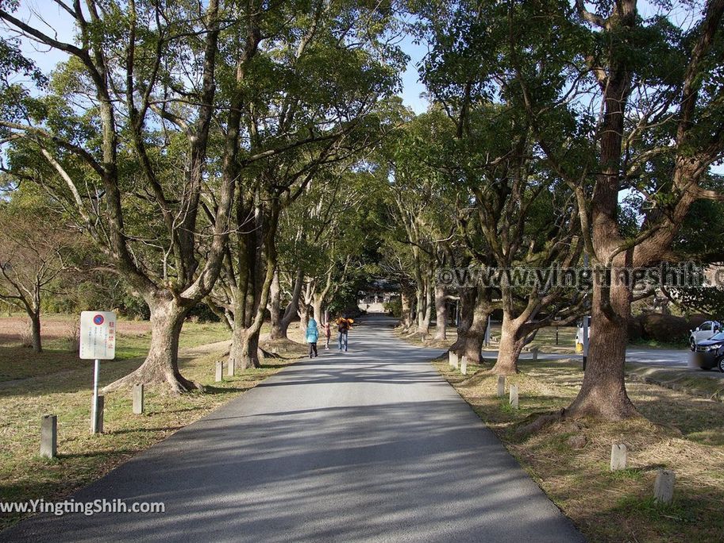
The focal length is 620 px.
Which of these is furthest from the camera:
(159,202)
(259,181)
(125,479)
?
(259,181)

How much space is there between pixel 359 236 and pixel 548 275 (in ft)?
55.6

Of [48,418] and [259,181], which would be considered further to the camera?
[259,181]

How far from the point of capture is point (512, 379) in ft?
52.7

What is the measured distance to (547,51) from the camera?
9607mm

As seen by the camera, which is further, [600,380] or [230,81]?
[230,81]

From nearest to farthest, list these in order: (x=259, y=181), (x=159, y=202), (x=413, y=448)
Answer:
(x=413, y=448)
(x=159, y=202)
(x=259, y=181)

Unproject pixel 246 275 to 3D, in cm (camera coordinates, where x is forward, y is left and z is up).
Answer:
(1895, 354, -11)

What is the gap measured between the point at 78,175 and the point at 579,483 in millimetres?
13368

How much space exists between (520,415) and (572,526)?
5.96 metres

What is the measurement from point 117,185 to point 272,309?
17228 millimetres

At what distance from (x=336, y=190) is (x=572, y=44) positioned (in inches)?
726

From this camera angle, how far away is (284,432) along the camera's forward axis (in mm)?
9378

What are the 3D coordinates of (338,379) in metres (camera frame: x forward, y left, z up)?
(16.49, 0.63, -2.87)

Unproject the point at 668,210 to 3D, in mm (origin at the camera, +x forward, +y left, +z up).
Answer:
(8649, -4320, 855)

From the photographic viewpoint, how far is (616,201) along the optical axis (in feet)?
32.4

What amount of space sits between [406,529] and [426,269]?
1362 inches

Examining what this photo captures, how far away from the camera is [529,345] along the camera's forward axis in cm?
3791

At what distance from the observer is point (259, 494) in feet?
20.6

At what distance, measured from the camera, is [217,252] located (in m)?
13.5

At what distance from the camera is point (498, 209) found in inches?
669

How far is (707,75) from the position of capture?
7.67 m

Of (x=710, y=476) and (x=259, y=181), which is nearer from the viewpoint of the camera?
(x=710, y=476)
